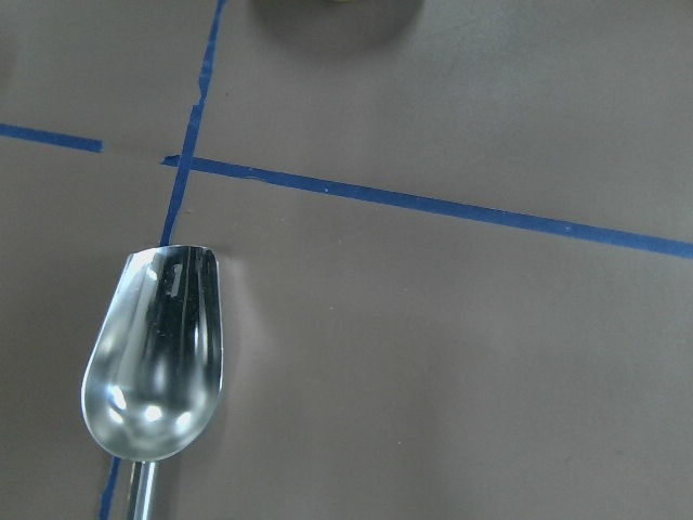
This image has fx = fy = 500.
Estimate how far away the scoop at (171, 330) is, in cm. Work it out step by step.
True size ≈ 15.3 cm
Edges: (124, 458), (203, 247)
Apparent size = √((203 − 124)² + (458 − 247)²) = 225 px
Distance from the camera = focal length × true size / apparent size = 500 × 15.3 / 225 = 34.0 cm
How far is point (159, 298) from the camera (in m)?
0.35
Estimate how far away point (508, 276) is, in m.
0.34
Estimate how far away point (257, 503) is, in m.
0.36
